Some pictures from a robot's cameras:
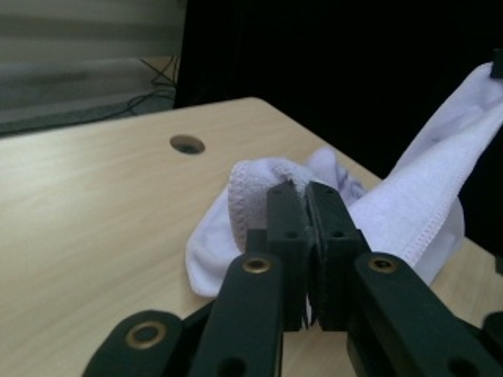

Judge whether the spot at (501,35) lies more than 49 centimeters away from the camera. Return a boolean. True
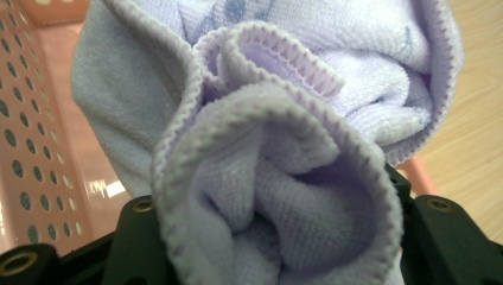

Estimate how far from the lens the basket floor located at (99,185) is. 18.4 centimeters
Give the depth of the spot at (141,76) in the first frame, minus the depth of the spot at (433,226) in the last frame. 197.6 centimeters
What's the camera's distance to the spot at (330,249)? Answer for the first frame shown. 7.4 centimeters
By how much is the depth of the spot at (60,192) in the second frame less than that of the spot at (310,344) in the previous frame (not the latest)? 14.9 centimeters
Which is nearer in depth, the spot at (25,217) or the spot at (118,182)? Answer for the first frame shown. The spot at (25,217)
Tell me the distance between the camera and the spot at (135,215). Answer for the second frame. 6.9 centimeters
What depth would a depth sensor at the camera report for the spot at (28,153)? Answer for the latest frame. 12.9 centimeters
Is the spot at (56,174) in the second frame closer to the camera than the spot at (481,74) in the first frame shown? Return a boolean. True
